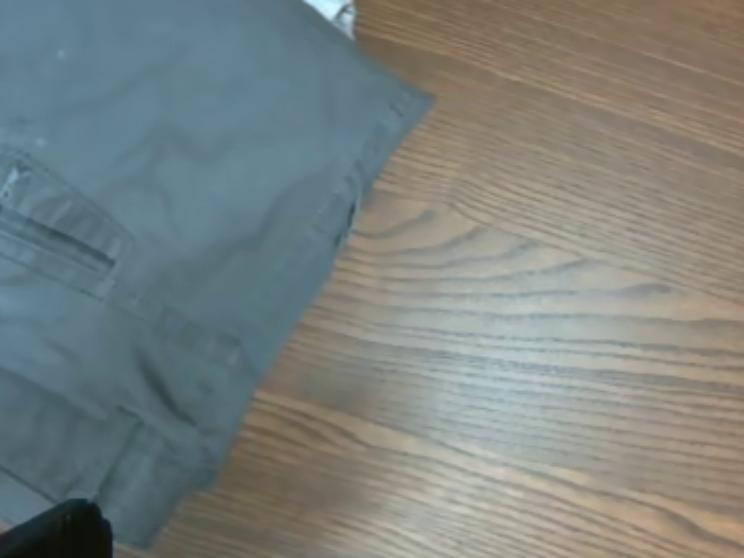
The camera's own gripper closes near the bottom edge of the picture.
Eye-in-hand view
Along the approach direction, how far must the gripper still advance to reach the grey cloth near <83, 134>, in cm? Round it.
Roughly 24 centimeters ahead of the tips.
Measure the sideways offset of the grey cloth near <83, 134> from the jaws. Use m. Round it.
0.16 meters to the left.
